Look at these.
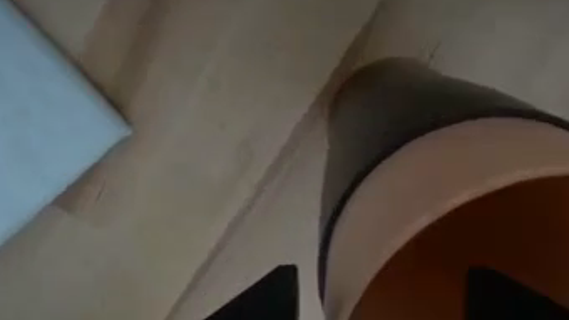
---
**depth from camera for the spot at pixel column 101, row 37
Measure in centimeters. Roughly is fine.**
24

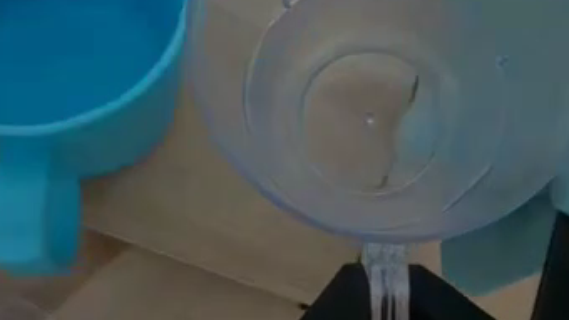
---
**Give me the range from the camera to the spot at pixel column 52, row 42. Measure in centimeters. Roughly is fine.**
23

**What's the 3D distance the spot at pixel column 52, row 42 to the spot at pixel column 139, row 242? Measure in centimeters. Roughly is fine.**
9

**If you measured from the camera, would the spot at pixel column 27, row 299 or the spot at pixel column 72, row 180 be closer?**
spot at pixel column 72, row 180

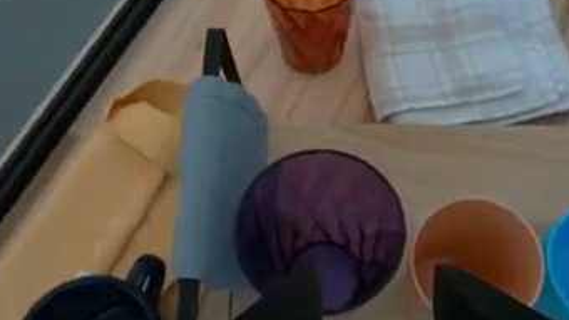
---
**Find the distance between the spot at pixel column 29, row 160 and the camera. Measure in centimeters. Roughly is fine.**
53

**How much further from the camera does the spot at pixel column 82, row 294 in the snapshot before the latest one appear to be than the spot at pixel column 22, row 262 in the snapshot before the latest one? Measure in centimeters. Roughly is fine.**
11

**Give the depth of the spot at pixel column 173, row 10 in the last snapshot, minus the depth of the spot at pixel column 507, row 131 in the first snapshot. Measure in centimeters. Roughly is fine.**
50

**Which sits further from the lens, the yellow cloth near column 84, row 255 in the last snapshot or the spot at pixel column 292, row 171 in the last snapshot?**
yellow cloth near column 84, row 255 in the last snapshot

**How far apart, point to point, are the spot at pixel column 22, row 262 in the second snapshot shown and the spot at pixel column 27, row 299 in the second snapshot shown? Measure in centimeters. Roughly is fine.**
12

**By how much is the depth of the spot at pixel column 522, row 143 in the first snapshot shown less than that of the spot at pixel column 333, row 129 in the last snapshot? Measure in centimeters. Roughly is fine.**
39

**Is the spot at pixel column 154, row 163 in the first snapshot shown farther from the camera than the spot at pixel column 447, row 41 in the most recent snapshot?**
No.

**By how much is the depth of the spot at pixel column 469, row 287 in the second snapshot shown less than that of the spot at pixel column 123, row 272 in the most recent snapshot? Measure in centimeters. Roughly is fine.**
30

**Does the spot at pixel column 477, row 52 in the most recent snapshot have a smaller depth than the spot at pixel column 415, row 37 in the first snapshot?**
No.

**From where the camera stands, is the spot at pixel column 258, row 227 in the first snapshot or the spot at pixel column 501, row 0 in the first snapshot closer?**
spot at pixel column 501, row 0 in the first snapshot

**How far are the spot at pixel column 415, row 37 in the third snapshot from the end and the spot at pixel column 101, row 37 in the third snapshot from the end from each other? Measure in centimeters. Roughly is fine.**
13

